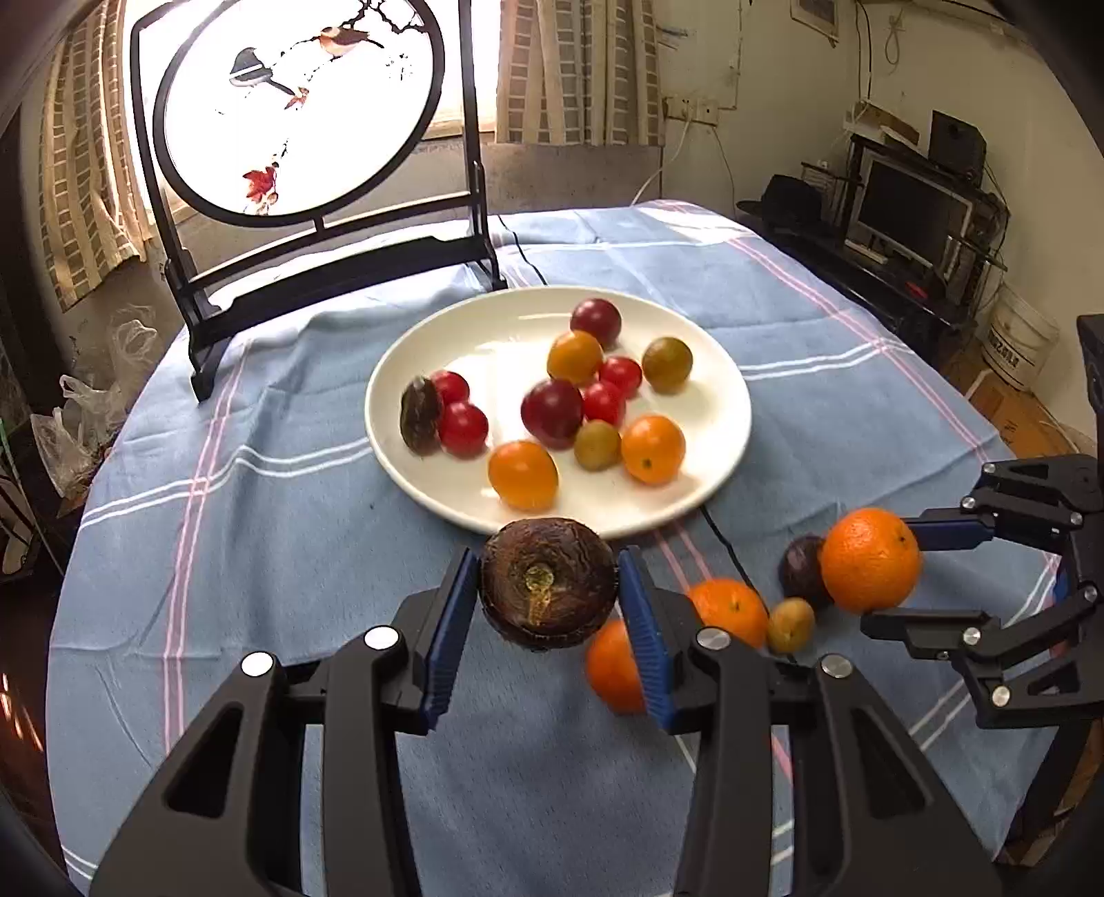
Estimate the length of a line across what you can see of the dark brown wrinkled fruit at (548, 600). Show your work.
Real size ~ 3.8 cm
Edge pixels: (548, 517), (548, 648)
Size in pixels = 648 - 517 = 131 px
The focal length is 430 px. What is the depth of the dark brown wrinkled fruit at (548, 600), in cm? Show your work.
Depth = focal length * real size / size in pixels = 430 * 3.8 / 131 = 12.5 cm
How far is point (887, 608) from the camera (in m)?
0.113
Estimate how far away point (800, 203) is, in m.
0.915
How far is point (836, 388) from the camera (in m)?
0.315
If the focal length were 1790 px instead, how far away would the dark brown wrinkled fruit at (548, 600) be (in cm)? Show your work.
Depth = focal length * real size / size in pixels = 1790 * 3.8 / 131 = 51.9 cm
